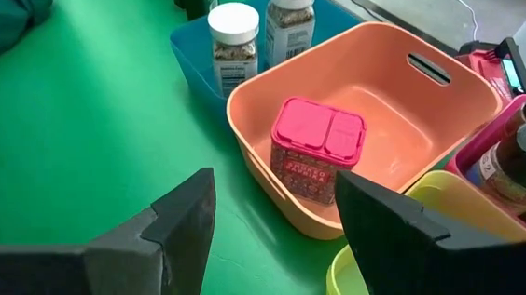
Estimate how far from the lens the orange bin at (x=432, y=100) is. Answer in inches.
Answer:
approximately 11.8 in
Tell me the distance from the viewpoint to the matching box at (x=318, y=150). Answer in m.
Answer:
approximately 0.217 m
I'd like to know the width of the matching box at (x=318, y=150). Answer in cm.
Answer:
approximately 6.1 cm
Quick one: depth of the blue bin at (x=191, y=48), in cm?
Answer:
approximately 34.9 cm
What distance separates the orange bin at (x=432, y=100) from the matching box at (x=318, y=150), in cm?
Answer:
approximately 16.3 cm
